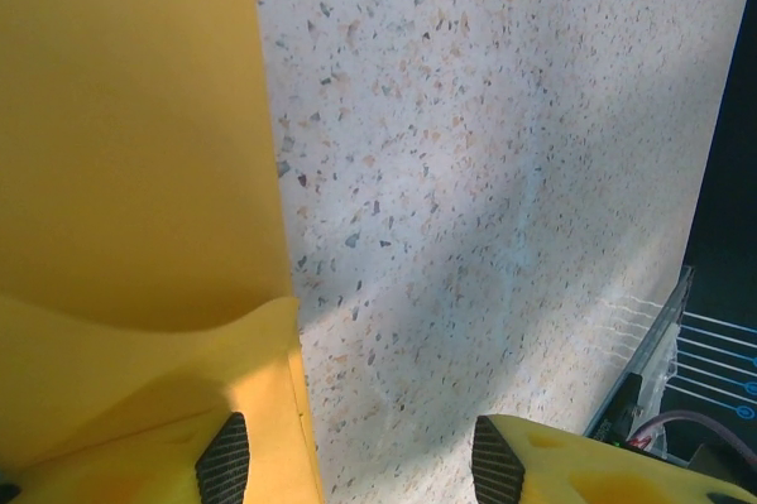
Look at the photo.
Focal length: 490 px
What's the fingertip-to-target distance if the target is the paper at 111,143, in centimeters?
approximately 6.6 cm

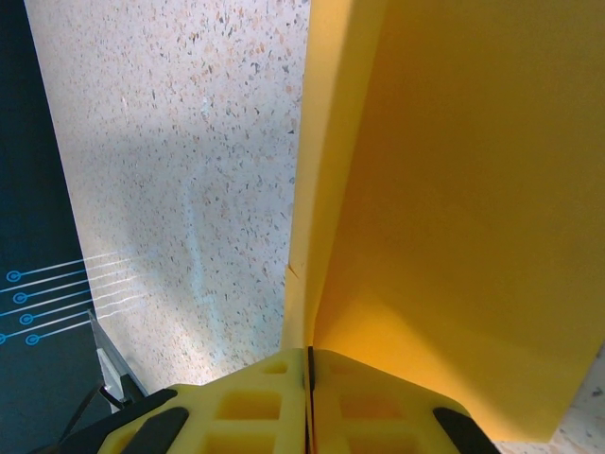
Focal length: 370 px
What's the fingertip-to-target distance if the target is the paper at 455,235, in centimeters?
approximately 4.9 cm

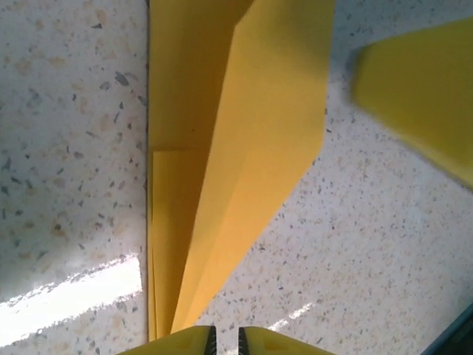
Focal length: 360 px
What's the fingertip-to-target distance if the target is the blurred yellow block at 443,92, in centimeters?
approximately 7.7 cm

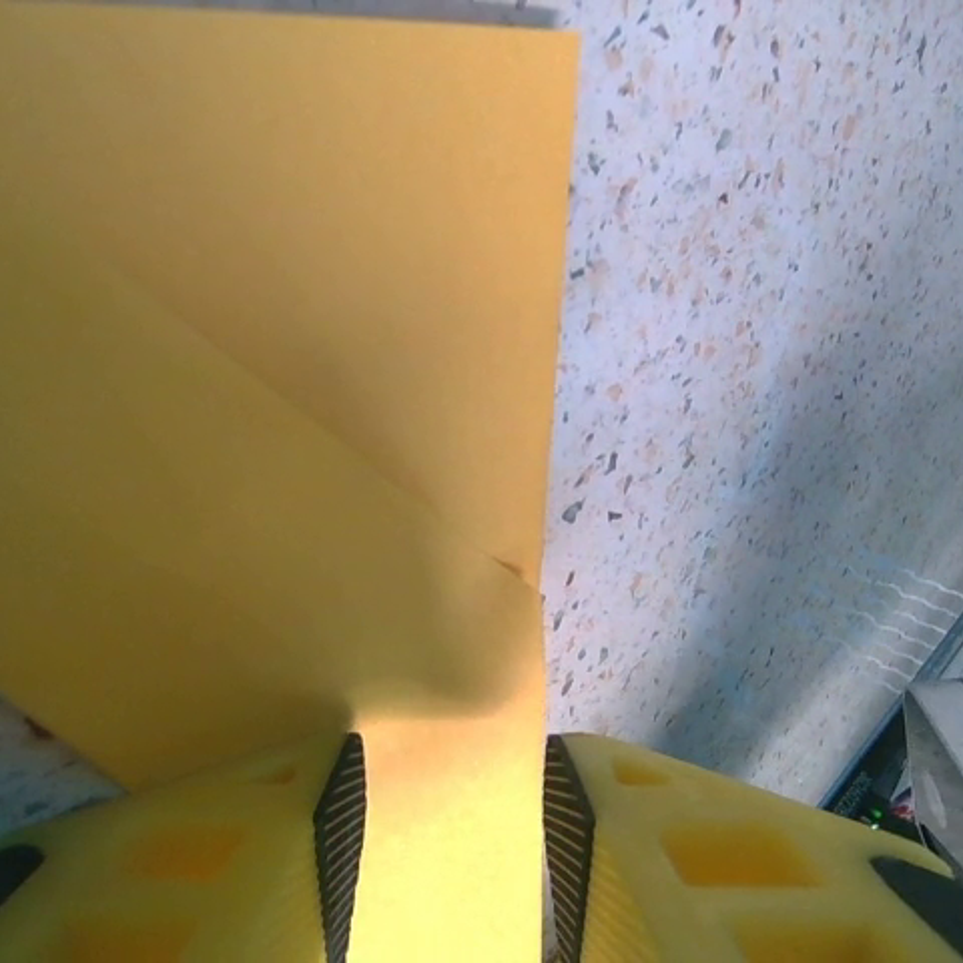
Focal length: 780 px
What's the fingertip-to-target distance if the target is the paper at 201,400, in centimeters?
approximately 5.4 cm

